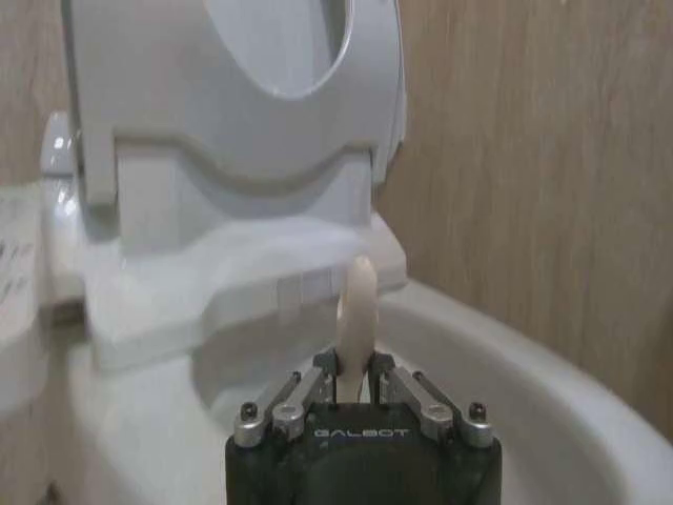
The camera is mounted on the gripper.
Judging from the image, how far is the point at (636, 472) from the point at (163, 329)?
Options: 36 centimeters | 66 centimeters | 219 centimeters | 120 centimeters
36 centimeters
between the point at (636, 472) and the point at (180, 237) which is further from camera
Options: the point at (636, 472) | the point at (180, 237)
the point at (180, 237)
Find the real distance, not the image one, between the point at (628, 447) and the point at (148, 304).
Options: 38 centimeters | 73 centimeters
38 centimeters
Is the point at (148, 304) set back farther from the camera than the point at (523, 243)?
Options: Yes | No
No
